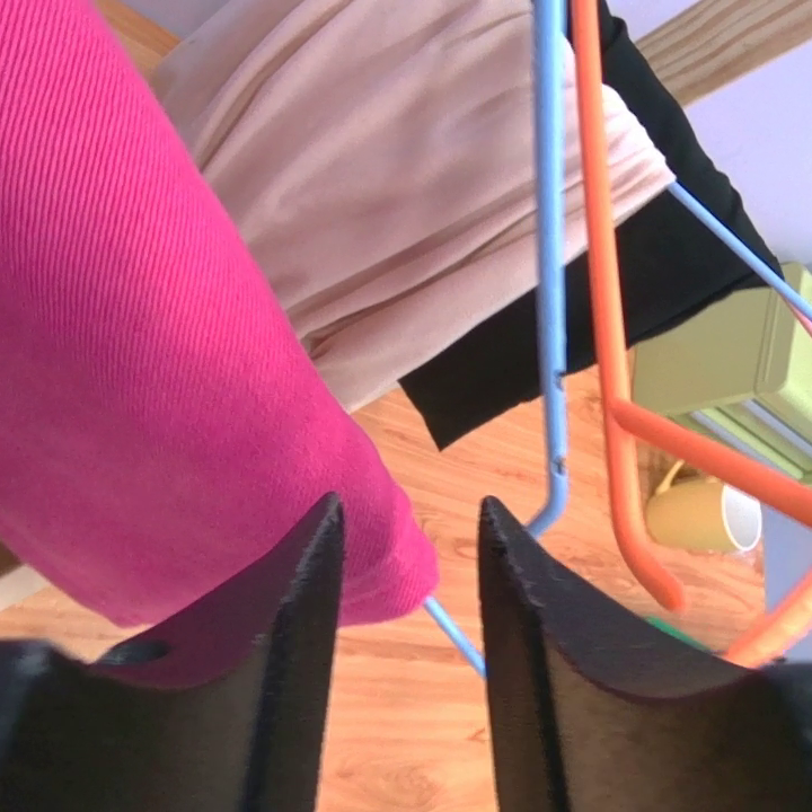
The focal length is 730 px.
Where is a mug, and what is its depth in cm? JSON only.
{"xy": [702, 514], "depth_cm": 78.2}
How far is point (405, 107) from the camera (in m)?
0.297
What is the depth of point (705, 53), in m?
0.403
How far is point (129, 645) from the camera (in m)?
0.075
